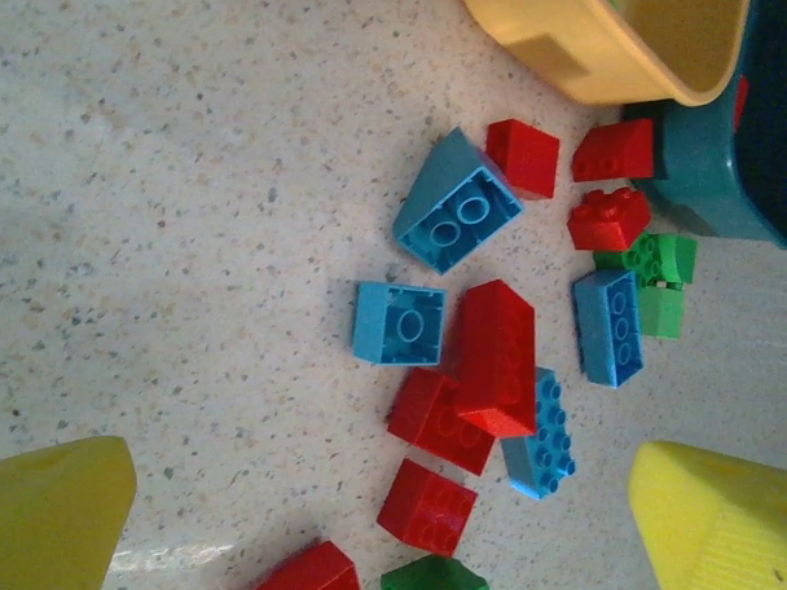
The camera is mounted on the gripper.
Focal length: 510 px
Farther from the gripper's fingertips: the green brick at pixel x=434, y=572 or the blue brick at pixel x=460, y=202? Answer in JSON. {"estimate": "green brick"}
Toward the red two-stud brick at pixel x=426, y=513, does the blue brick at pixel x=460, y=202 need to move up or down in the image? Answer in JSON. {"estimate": "down"}
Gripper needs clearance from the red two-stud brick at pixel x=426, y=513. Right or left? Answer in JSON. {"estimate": "left"}
